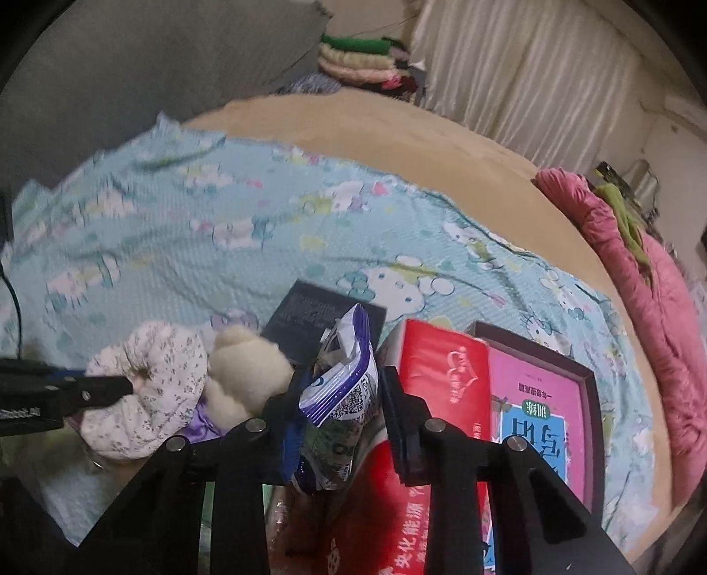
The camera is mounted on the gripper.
Query: Which is the more faraway one, the cream plush toy located at (248, 376) or the dark blue box located at (309, 319)?
Result: dark blue box
Query: Which is the more faraway one, pixel (518, 331) or the red packet located at (438, 385)?
Result: pixel (518, 331)
Query: Which is the more faraway one, the scrunchie located at (150, 389) or pixel (250, 233)?
Result: pixel (250, 233)
Query: Which is the more faraway one, pixel (317, 523) or pixel (147, 246)?
Result: pixel (147, 246)
Query: Which is the more faraway one, pixel (298, 78) or pixel (382, 483)?
Result: pixel (298, 78)
Query: is pixel (287, 259) further away than 21 inches from cam
Reply YES or NO.
Result: NO
